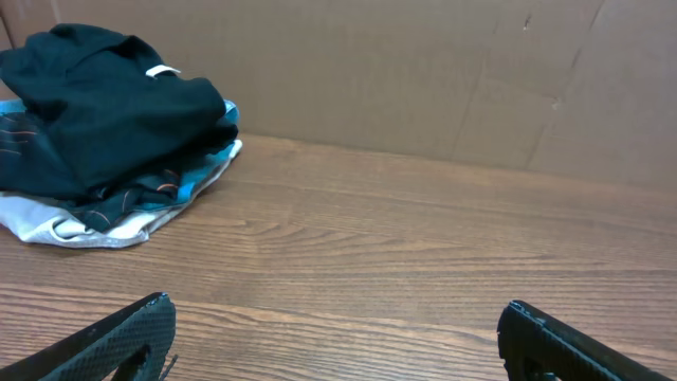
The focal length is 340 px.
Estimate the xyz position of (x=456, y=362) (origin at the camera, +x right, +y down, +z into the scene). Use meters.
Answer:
(0.094, 0.138, 0.275)

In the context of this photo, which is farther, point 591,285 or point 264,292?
point 591,285

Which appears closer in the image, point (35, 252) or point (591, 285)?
point (35, 252)

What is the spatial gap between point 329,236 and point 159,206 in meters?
0.182

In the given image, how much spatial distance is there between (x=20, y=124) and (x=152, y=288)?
199 millimetres

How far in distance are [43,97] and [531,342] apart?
416mm

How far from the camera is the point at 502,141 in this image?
60.9cm

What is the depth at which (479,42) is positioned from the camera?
52.5 cm

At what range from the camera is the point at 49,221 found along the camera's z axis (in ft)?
0.998

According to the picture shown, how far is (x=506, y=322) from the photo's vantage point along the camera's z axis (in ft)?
0.306

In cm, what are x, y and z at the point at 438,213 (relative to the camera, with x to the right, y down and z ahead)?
(13.4, 3.0, 46.9)

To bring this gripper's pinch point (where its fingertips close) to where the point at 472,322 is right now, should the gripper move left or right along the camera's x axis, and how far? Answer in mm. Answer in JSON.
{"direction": "right", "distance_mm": 122}

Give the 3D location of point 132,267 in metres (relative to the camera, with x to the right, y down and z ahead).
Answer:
(-0.190, 0.070, 0.313)

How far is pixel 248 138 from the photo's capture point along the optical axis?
59.5cm

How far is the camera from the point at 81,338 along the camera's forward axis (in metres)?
0.066

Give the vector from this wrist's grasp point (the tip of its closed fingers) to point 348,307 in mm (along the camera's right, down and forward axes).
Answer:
(9, 71, 214)

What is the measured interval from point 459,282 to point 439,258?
0.122ft

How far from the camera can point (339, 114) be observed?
59.0 centimetres

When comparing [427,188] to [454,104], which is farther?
[454,104]

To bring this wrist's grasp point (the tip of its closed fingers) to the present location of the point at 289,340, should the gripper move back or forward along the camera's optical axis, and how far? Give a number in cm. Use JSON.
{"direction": "forward", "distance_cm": 17.7}

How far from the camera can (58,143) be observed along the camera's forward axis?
0.299 m

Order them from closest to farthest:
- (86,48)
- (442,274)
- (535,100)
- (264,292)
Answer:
(264,292)
(442,274)
(86,48)
(535,100)

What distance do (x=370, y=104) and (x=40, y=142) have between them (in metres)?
0.435

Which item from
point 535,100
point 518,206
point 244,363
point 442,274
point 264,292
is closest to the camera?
point 244,363

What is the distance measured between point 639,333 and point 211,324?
39.6cm

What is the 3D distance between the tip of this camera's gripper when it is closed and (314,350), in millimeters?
195

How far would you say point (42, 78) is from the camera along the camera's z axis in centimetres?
34.8
